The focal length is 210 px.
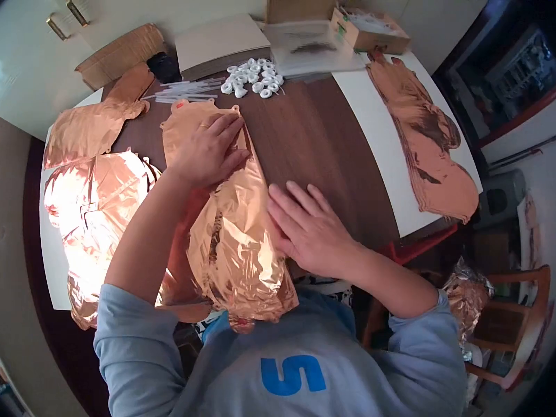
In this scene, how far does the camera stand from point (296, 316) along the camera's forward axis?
0.371 meters

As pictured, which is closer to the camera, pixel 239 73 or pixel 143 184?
pixel 143 184

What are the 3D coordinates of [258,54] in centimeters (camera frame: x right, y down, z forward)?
(-3.6, -32.7, 36.8)

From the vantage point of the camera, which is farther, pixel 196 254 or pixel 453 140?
pixel 453 140

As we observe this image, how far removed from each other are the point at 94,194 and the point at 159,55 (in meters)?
0.369

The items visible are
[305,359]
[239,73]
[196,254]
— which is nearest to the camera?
[305,359]

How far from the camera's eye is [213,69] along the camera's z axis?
36.3 centimetres

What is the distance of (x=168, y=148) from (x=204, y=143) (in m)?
0.100

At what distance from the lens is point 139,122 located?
35.3 cm

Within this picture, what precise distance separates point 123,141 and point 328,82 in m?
0.445

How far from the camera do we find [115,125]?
341 millimetres

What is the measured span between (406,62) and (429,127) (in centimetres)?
21.4

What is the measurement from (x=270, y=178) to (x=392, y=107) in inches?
12.10

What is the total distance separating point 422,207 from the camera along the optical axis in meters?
0.344

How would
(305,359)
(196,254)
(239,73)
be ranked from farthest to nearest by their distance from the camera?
1. (239,73)
2. (196,254)
3. (305,359)

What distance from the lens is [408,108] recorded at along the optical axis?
1.207 feet

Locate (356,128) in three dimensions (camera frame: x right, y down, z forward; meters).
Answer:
(0.150, -0.147, 0.363)

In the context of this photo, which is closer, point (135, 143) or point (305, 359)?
point (305, 359)

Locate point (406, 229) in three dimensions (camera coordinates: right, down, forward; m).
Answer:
(0.237, 0.040, 0.340)

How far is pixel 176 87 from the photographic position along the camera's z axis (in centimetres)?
35.8

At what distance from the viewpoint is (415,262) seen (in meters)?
0.856

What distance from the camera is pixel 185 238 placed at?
1.055 feet

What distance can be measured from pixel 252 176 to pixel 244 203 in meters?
0.045
